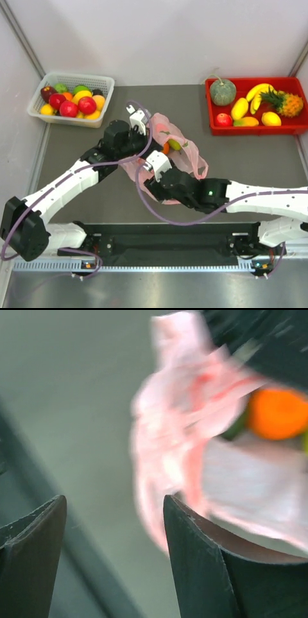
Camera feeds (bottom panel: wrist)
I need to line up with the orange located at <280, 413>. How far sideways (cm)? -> That's 20.3cm right.
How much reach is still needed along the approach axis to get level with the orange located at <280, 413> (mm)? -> Approximately 168mm.
